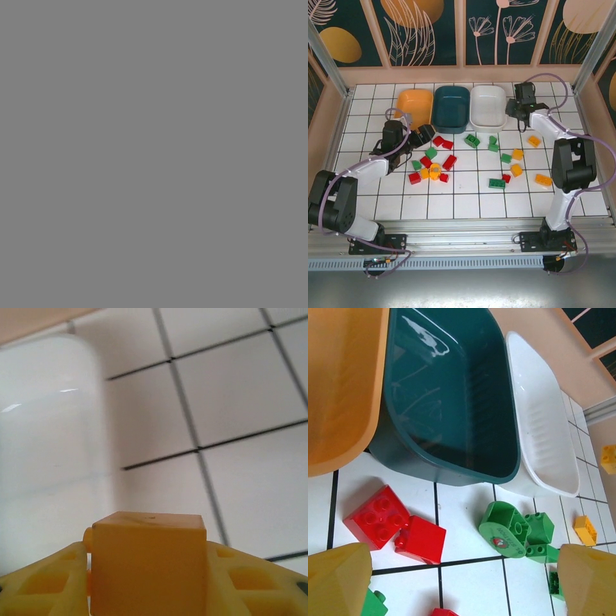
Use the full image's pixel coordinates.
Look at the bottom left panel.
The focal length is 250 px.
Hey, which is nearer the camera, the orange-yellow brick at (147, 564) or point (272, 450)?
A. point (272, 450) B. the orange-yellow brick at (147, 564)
B
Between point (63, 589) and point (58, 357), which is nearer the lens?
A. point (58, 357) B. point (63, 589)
B
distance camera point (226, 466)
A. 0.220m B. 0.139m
A
